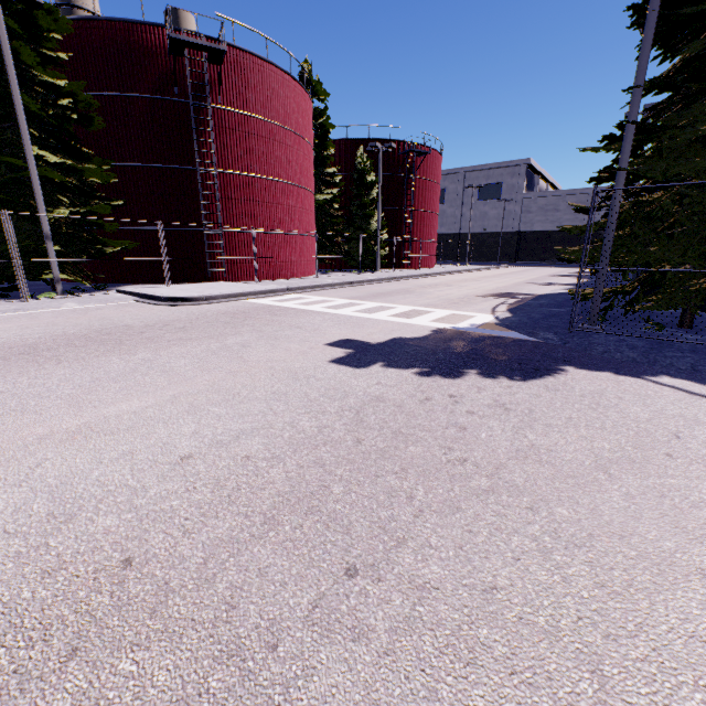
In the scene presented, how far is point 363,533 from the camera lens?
2.53 meters

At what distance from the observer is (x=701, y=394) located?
504 cm

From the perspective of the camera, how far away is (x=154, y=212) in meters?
18.9

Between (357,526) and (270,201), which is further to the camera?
(270,201)

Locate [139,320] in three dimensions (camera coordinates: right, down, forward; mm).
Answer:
(-6141, -936, 10156)

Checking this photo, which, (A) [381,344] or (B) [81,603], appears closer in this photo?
(B) [81,603]

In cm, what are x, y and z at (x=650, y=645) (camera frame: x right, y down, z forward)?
(152, 150, 181)

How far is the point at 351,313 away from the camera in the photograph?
11.4 m

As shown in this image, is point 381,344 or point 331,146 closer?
point 381,344

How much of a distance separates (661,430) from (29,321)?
46.0ft

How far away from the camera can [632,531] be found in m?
2.56

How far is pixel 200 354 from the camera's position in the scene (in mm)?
6844

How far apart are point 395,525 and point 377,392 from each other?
2.56 meters

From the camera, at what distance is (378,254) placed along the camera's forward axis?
30.9 m

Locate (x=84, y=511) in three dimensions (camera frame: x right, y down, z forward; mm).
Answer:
(-2073, 1222, 2725)

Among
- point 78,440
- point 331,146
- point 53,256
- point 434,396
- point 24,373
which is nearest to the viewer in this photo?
point 78,440

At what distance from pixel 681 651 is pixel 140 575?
118 inches

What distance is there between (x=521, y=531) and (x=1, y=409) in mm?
5977

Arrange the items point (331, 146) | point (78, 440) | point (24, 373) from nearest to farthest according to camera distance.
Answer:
1. point (78, 440)
2. point (24, 373)
3. point (331, 146)

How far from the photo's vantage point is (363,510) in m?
2.75

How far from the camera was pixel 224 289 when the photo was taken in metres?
15.8

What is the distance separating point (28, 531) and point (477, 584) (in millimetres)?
3108

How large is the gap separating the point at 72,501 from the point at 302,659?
2.30 meters
